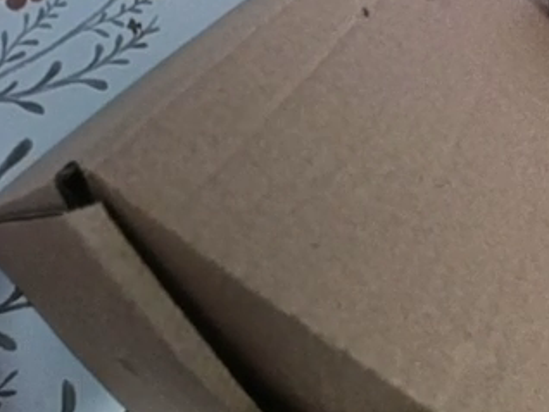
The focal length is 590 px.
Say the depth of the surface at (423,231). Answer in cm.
8.6 centimeters
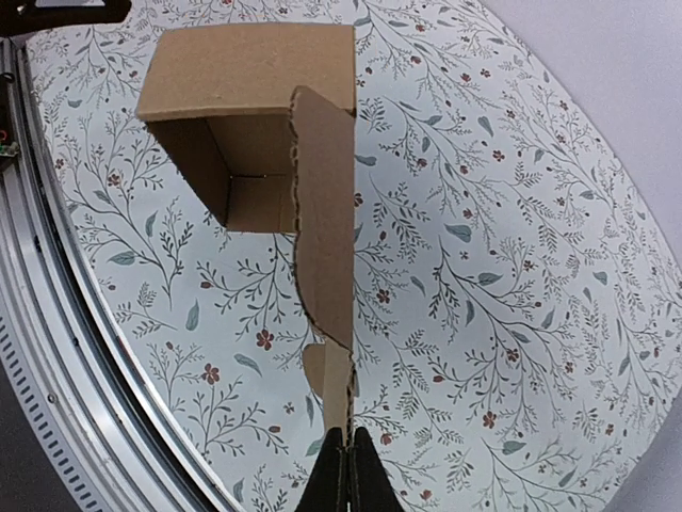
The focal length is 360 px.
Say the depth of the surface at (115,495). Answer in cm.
26.6 centimeters
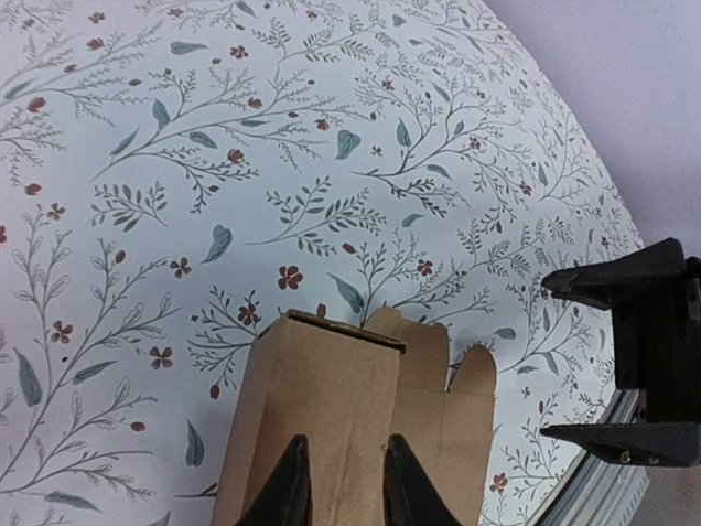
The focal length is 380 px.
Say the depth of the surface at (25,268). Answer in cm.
16.7 centimeters
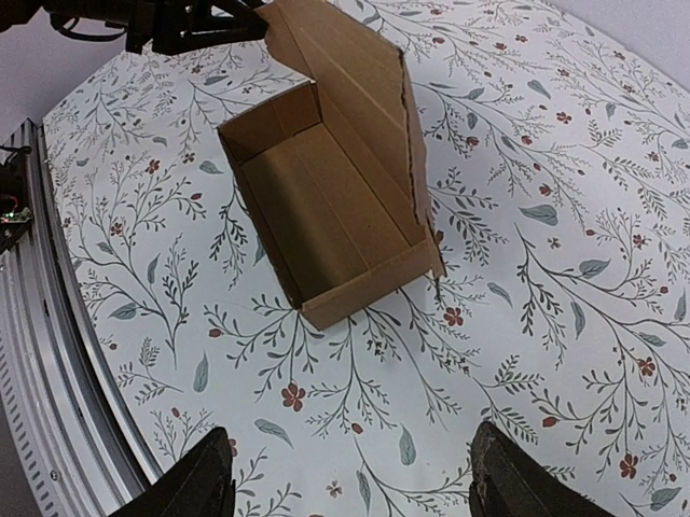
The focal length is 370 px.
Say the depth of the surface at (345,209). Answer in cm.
29.0 centimeters
